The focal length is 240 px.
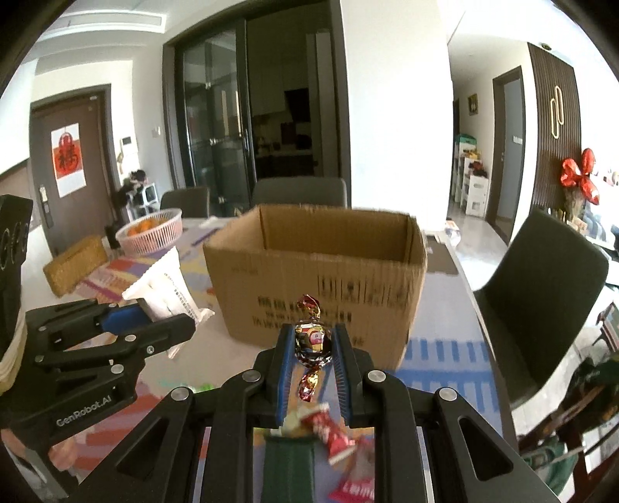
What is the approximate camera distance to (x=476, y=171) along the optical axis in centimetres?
268.9

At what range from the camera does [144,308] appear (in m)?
0.12

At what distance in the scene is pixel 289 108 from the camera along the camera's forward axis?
9.792 feet

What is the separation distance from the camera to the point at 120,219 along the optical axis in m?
1.81

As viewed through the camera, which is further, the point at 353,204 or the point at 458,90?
the point at 458,90

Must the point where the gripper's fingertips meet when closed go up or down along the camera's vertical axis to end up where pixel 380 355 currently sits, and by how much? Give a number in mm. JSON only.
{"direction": "down", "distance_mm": 62}

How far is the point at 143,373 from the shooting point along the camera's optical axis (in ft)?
0.84

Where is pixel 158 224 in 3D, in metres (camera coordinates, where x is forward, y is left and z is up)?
(0.662, 0.514, 0.138)

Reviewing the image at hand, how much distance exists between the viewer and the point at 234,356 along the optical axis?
29.6 centimetres

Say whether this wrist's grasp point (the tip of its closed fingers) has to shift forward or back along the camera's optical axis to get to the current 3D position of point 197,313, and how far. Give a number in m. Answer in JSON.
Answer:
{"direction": "forward", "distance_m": 0.019}

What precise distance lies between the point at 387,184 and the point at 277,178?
73.6 centimetres

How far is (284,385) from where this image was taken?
0.07 m

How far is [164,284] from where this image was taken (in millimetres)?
129

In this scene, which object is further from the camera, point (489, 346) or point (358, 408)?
point (489, 346)

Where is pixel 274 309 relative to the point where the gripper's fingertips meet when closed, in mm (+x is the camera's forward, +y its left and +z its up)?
(124, 43, -10)

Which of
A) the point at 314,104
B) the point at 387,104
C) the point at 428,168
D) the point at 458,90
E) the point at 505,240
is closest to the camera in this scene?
the point at 387,104

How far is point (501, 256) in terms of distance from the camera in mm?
1891

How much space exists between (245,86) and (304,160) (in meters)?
1.98

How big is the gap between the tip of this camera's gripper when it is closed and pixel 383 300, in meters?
0.10

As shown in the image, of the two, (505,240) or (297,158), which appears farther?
(297,158)

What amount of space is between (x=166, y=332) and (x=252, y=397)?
8.1 centimetres

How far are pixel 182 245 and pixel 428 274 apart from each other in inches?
25.89

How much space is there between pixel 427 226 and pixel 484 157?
2.63 meters

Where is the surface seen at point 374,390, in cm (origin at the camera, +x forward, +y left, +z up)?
(6.9, -2.0, -4.0)

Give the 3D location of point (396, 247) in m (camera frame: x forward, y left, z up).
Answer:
(0.324, -0.118, 0.027)

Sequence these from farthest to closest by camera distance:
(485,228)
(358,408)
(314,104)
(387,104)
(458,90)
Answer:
1. (458,90)
2. (485,228)
3. (314,104)
4. (387,104)
5. (358,408)

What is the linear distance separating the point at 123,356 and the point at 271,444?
171mm
